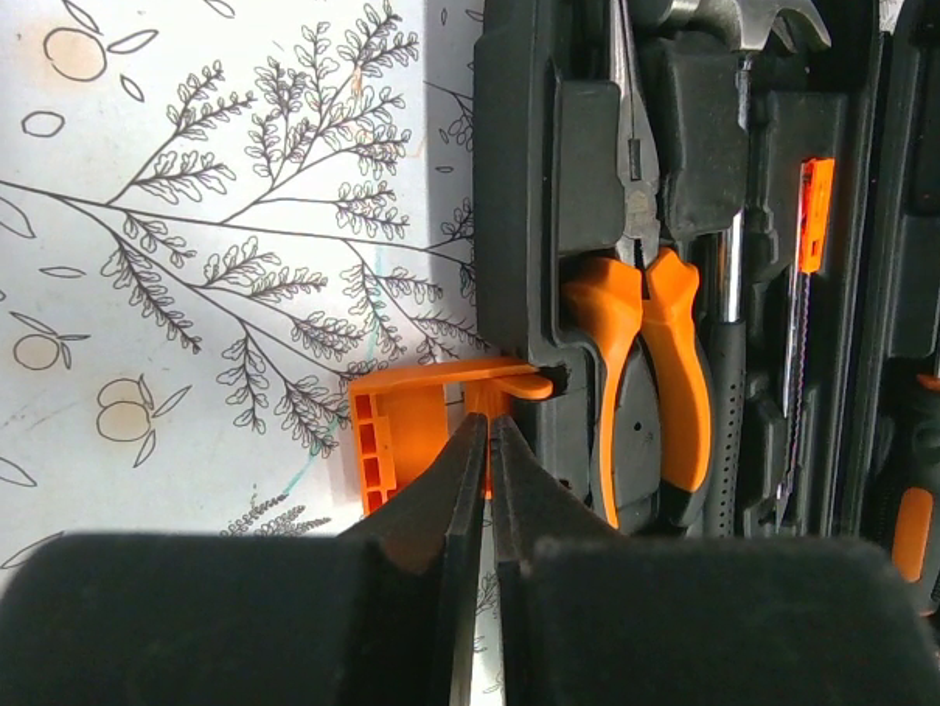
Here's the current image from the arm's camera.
With 12 o'clock as straight ahead, which is closer to the direction of the case at (875, 103) for a viewer in front of the camera looking back at it: 9 o'clock or 3 o'clock?
Options: 3 o'clock | 9 o'clock
Answer: 9 o'clock
If you stood in front of the camera looking at it, would the case at (875, 103) be on your left?
Options: no | yes
Answer: yes
